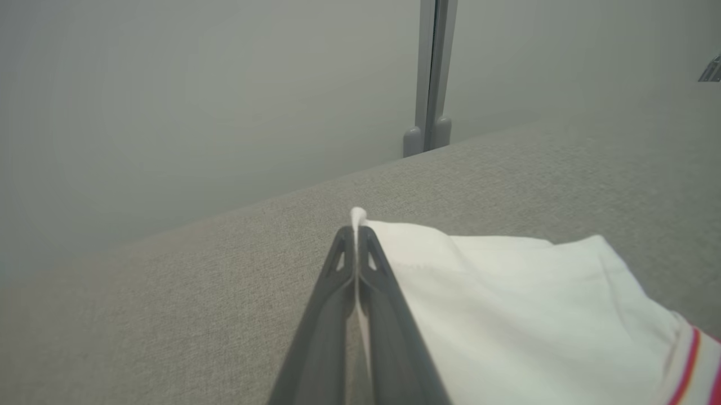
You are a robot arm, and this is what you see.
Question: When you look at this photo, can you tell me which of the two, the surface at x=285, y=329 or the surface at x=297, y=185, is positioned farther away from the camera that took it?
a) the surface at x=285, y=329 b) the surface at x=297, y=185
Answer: b

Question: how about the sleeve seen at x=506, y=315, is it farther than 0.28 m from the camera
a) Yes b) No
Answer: b

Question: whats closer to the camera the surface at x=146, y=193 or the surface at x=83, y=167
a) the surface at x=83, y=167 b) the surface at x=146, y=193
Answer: a

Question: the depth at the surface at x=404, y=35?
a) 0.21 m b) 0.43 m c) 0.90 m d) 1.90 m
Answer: b

